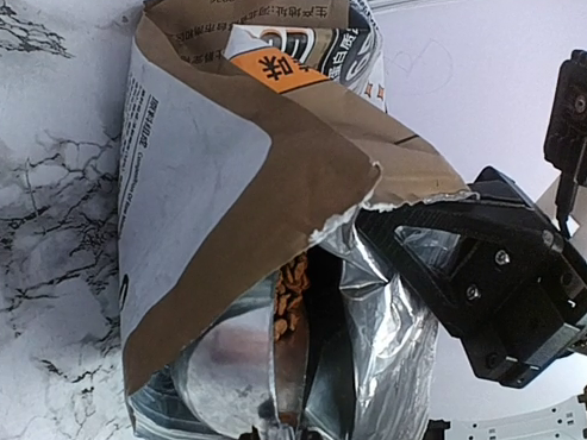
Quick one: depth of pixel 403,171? approx. 12.2cm
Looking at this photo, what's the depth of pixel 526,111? approx. 65.2cm
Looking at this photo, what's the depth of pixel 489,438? approx. 42.0cm
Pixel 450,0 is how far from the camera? approx. 69.4cm
